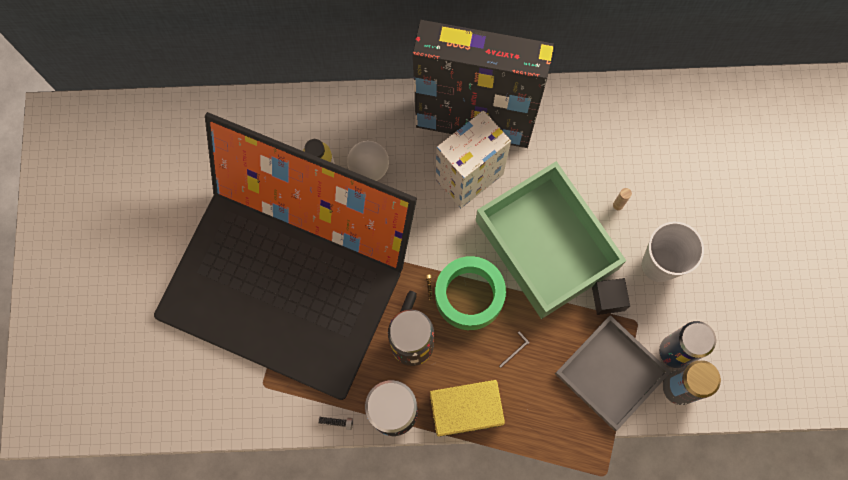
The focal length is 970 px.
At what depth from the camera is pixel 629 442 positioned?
7.569 feet

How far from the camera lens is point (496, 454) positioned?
2.30 meters

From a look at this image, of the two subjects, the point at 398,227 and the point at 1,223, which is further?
the point at 1,223

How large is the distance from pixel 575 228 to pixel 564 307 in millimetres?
130

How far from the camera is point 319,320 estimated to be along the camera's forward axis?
1.51 meters

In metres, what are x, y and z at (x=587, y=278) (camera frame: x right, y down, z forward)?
(0.259, 0.061, 1.536)

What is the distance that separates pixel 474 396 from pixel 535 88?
1.533ft

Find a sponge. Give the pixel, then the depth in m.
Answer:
[467, 408], 1.458 m

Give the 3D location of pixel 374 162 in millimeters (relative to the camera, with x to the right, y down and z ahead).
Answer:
(-78, -122, 1525)

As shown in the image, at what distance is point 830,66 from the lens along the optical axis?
1.63 m

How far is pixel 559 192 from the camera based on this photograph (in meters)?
1.57

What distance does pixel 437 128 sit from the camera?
1589mm

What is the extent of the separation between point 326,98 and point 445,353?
0.47 metres

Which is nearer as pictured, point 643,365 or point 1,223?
point 643,365

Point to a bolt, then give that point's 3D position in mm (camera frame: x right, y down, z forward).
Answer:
(337, 422), at (-132, 278, 1474)

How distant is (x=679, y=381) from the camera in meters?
1.39

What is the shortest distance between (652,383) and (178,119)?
2.881 ft

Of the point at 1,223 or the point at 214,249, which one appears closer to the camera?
the point at 214,249

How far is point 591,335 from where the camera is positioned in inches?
58.94
